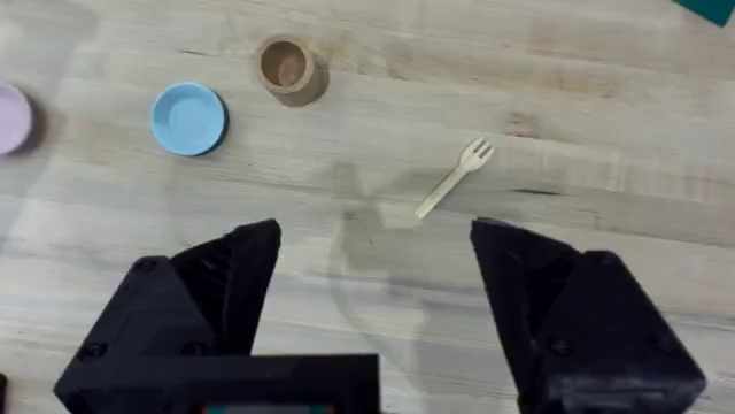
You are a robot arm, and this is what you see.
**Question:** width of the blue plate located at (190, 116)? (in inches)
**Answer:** 3.1 in

